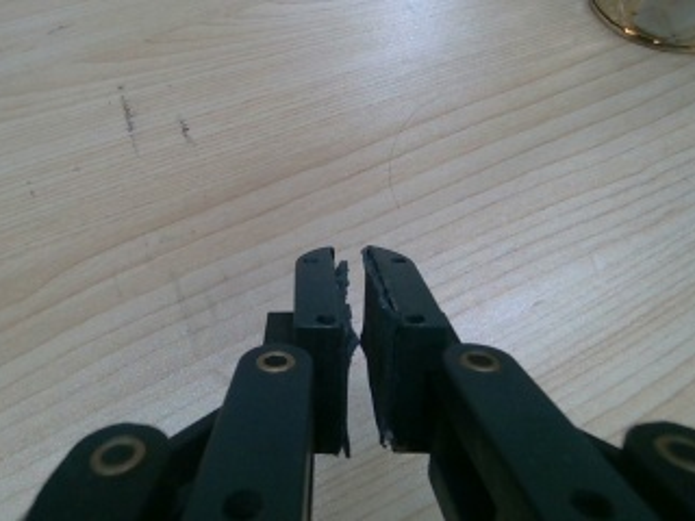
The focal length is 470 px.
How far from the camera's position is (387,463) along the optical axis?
130mm

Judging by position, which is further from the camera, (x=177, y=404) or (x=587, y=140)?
(x=587, y=140)

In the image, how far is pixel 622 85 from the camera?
0.204 metres

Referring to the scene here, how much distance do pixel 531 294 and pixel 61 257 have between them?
16.0 cm

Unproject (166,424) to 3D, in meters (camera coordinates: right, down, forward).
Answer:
(-0.053, 0.048, 0.132)

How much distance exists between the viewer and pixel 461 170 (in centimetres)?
18.0

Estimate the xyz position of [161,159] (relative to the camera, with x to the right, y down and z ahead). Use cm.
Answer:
(-7.3, -4.0, 17.9)

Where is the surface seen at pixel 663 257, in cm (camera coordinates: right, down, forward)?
(10.4, -0.1, 16.5)

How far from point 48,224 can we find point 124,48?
9.7cm

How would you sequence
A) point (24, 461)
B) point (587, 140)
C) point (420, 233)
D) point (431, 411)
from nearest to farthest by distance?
point (431, 411), point (24, 461), point (420, 233), point (587, 140)

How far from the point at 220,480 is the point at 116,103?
19.0 cm

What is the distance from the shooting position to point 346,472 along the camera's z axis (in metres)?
0.129

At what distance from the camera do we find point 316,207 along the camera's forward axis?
170mm

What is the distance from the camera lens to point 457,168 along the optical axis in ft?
0.594

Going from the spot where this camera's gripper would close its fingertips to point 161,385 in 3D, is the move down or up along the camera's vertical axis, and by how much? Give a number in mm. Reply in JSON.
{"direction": "down", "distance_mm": 30}

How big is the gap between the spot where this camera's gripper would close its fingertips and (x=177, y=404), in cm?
6.4

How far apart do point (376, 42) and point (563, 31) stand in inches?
3.30

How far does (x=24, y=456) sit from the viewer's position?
126 mm

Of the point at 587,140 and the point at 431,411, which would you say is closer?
the point at 431,411

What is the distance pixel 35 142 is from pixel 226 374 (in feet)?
0.428

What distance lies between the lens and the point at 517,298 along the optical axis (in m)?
0.156

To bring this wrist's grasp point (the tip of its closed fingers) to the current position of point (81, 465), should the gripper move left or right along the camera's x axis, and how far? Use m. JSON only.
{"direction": "left", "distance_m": 0.030}

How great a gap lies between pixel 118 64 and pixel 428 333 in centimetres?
20.1

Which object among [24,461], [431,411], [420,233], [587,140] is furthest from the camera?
[587,140]

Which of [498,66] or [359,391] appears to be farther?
[498,66]

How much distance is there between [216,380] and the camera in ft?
0.457

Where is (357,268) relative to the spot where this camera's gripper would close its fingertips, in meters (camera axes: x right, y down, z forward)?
(0.004, -0.005, 0.045)
